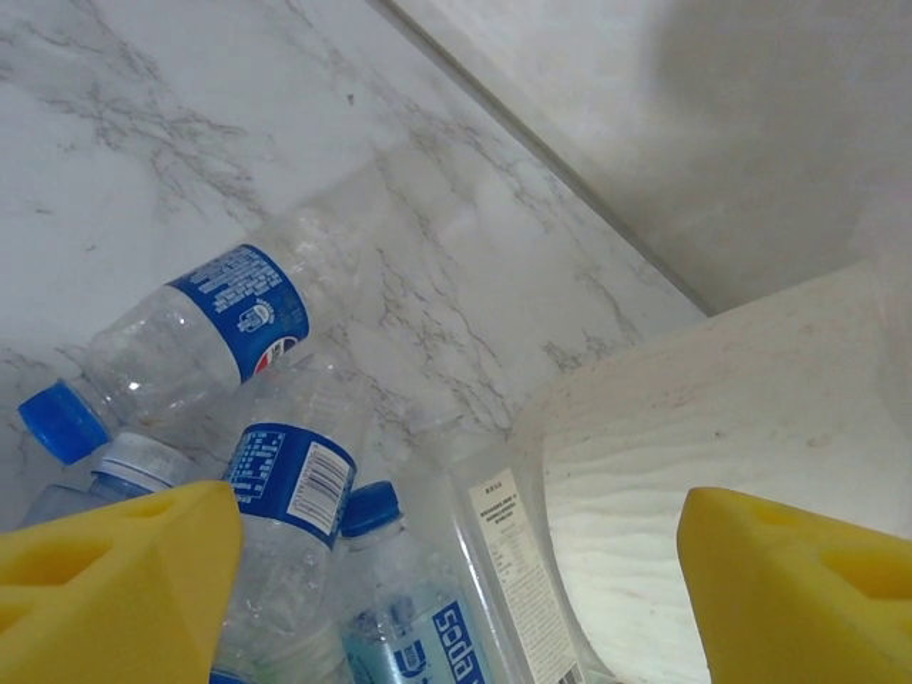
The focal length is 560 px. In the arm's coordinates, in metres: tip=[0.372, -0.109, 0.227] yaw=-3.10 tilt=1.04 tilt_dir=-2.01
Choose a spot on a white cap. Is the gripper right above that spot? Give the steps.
White cap: at (137, 459)
Going straight down, the gripper lands at: (170, 529)
Error right in the picture ≈ -0.026 m
Error up in the picture ≈ 0.024 m
Picture right, in the arm's axes = (cos(yaw), sin(yaw)) = (cos(-3.10), sin(-3.10)) = (-0.999, -0.042)
Picture up, in the arm's axes = (-sin(yaw), cos(yaw)) = (0.042, -0.999)
Move = error right × picture right + error up × picture up = -0.026 × (-0.999, -0.042) + 0.024 × (0.042, -0.999) = (0.027, -0.023) m
Goal = tip + move = (0.372, -0.109) + (0.027, -0.023) = (0.399, -0.132) m
Distance to move = √(0.027² + (-0.023)²) = 0.035 m
Lined up (within 0.02 m)? 0.035 ≥ 0.02, so no
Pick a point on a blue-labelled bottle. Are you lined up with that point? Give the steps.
Blue-labelled bottle: at (403, 619)
Going straight down, the gripper lands at: (170, 529)
Error right in the picture ≈ 0.097 m
Error up in the picture ≈ -0.038 m
Picture right, in the arm's axes = (cos(yaw), sin(yaw)) = (cos(-3.10), sin(-3.10)) = (-0.999, -0.042)
Picture up, in the arm's axes = (-sin(yaw), cos(yaw)) = (0.042, -0.999)
Move = error right × picture right + error up × picture up = 0.097 × (-0.999, -0.042) + (-0.038) × (0.042, -0.999) = (-0.098, 0.034) m
Goal = tip + move = (0.372, -0.109) + (-0.098, 0.034) = (0.274, -0.075) m
Distance to move = √((-0.098)² + 0.034²) = 0.104 m
Lined up (within 0.02 m)? 0.104 ≥ 0.02, so no
